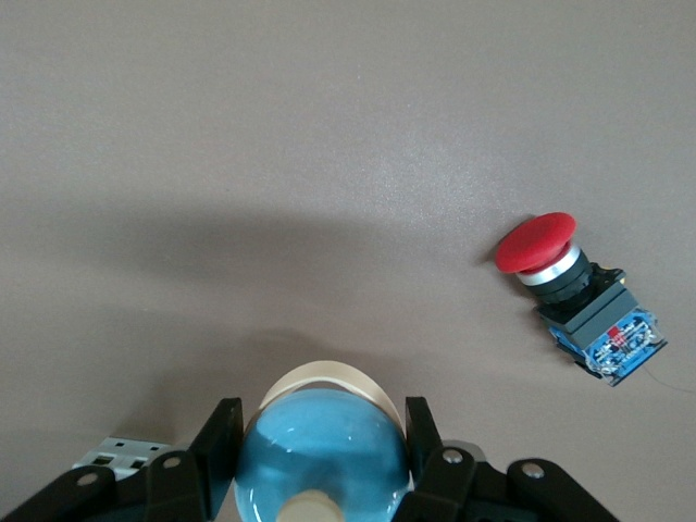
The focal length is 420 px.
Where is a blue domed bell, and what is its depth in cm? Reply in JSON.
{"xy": [315, 473], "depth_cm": 12.2}
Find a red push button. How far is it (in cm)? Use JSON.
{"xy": [576, 295], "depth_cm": 18.5}
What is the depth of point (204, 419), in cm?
21.3
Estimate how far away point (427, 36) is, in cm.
19.6
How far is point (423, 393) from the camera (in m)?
0.216
